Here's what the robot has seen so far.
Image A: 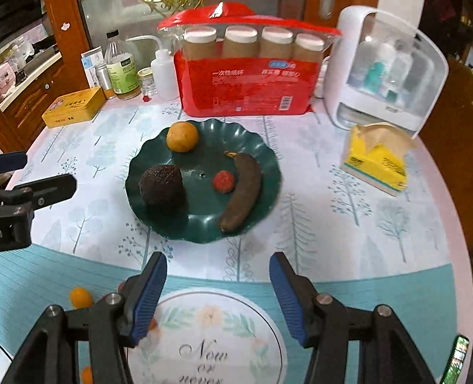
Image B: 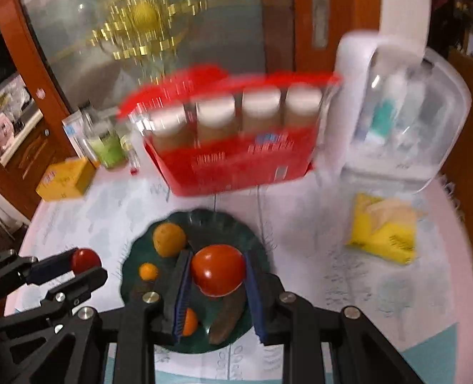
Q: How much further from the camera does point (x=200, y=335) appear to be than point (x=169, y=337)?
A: Approx. 19.8 cm.
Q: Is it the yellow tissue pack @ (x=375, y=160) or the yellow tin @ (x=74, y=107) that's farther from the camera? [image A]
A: The yellow tin.
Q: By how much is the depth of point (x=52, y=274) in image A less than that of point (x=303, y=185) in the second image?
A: 19.0 cm.
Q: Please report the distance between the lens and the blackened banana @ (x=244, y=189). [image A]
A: Approx. 29.6 cm.
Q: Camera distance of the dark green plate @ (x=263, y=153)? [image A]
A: Approx. 35.7 cm.
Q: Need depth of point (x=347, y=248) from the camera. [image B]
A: Approx. 33.2 cm.
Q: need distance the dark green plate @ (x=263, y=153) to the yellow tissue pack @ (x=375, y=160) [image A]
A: Approx. 20.4 cm.
